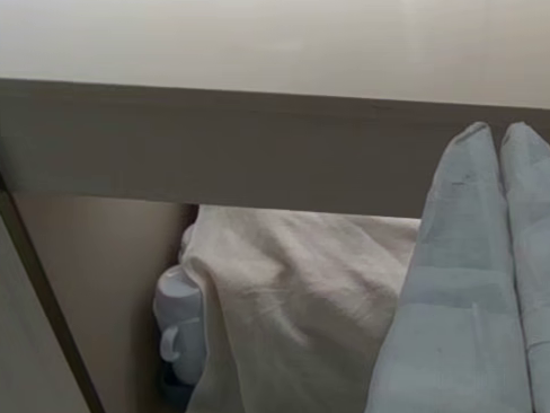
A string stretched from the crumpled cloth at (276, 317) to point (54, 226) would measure 25 cm.
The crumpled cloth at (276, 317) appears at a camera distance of 82 cm.
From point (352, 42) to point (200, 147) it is 13 cm.
